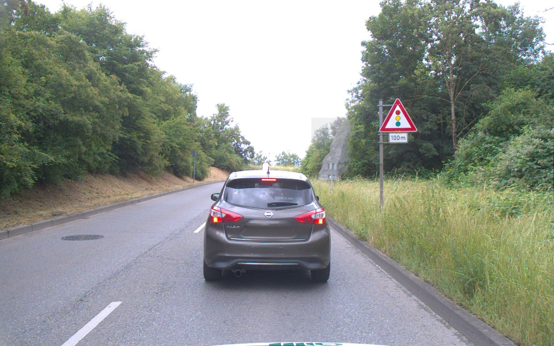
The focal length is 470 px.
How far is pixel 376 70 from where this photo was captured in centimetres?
3106

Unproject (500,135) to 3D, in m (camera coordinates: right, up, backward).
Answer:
(11.44, 1.75, -24.32)

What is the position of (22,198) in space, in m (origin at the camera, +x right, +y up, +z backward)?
(-8.03, -0.83, -14.46)

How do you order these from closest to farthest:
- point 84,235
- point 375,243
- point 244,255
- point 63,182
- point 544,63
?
point 244,255
point 375,243
point 84,235
point 63,182
point 544,63

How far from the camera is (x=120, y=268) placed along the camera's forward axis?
23.8 ft

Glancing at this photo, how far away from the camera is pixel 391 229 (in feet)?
28.0

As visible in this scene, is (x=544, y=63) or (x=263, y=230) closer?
(x=263, y=230)

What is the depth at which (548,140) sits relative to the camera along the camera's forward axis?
1608 centimetres

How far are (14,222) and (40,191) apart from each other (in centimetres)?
542

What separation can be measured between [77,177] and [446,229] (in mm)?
17546

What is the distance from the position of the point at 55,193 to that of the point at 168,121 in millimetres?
16816

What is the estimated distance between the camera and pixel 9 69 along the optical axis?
490 inches

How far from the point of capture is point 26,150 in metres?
12.3

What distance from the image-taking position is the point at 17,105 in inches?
514

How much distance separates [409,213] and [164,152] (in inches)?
1100

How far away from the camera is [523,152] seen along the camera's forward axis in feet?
50.2

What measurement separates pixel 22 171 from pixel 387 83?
2861 centimetres

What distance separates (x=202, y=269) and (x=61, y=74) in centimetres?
1011

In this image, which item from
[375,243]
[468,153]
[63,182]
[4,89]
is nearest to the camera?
[375,243]

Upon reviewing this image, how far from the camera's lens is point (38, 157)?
41.2 ft

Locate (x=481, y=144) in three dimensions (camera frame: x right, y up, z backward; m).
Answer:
(9.53, 1.14, -22.16)

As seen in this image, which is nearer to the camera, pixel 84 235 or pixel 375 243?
pixel 375 243

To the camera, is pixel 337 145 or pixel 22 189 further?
pixel 337 145
